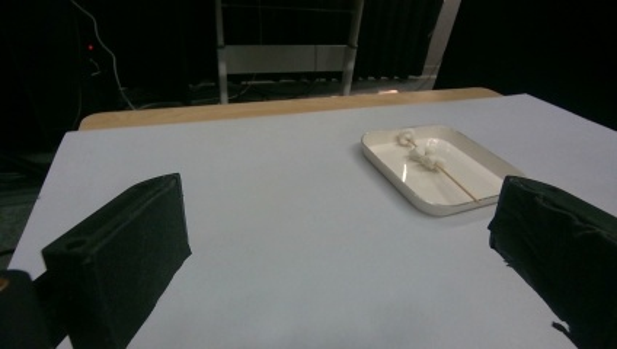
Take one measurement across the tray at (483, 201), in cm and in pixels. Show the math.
Real size ≈ 15.5 cm
Edges: (379, 130), (490, 204)
Apparent size = √((490 − 379)² + (204 − 130)²) = 133 px
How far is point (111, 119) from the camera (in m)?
0.450
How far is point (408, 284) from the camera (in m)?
0.239
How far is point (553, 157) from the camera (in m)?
0.429
